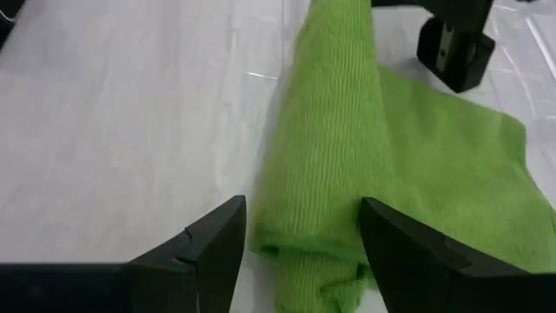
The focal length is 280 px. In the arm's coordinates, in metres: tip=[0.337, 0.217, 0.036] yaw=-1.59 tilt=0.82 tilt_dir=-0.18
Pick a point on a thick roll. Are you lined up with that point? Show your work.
Thick roll: at (326, 148)
Spot straight below the gripper: (305, 206)
Error right in the image: about 0.009 m
Error up in the image: about 0.026 m
Image right, in the arm's axes = (cos(yaw), sin(yaw)) = (cos(-1.59), sin(-1.59)) = (-0.019, -1.000)
Image up, in the arm's axes = (-sin(yaw), cos(yaw)) = (1.000, -0.019)
Move = error right * image right + error up * image up = 0.009 * (-0.019, -1.000) + 0.026 * (1.000, -0.019) = (0.026, -0.009) m
Target = tip + move = (0.337, 0.217) + (0.026, -0.009) = (0.363, 0.208) m
Distance to move = sqrt(0.026^2 + (-0.009)^2) = 0.028 m
Lined up (within 0.02 m)? 0.028 >= 0.02, so no
